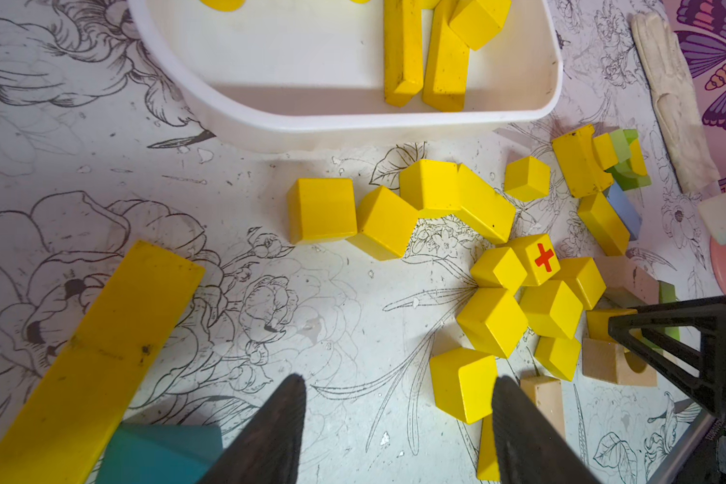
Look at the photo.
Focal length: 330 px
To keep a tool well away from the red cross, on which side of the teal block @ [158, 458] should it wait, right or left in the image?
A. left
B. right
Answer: A
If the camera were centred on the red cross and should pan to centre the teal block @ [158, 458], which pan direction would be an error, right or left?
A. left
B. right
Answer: B
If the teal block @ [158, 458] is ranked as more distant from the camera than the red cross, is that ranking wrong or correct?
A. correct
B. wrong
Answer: B
